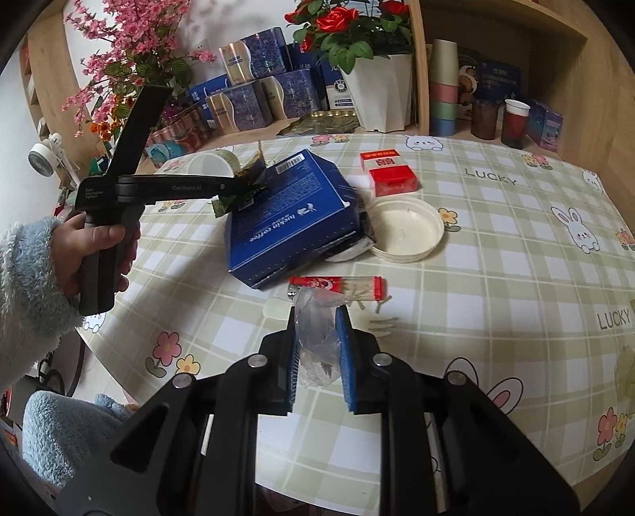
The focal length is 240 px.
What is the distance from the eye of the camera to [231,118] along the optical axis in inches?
28.13

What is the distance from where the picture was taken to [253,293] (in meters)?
0.23

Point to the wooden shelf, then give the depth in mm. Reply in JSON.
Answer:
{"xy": [421, 79], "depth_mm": 357}

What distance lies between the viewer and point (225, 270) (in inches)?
10.40

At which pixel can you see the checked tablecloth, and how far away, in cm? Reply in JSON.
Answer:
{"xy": [496, 278], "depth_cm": 19.0}

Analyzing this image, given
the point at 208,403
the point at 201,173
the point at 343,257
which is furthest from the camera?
the point at 201,173

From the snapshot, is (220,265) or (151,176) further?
(220,265)

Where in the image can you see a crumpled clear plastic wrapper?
(315, 337)

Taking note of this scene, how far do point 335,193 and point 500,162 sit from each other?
343 mm

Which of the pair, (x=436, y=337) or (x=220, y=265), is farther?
(x=220, y=265)

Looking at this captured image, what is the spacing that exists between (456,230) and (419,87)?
344 mm

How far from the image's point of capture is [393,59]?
354mm

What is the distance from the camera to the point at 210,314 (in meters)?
0.23

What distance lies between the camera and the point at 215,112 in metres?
0.71

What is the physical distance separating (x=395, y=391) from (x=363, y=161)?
0.32 meters

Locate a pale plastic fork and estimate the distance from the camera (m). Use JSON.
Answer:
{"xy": [377, 322], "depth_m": 0.191}

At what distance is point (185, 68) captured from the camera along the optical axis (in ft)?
2.23

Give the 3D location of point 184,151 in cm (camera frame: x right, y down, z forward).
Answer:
(-46.1, -35.6, 69.9)

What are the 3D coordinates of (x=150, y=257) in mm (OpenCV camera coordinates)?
(-258, 5, 314)

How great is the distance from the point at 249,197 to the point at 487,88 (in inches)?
29.49

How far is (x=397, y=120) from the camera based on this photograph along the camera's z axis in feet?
1.57
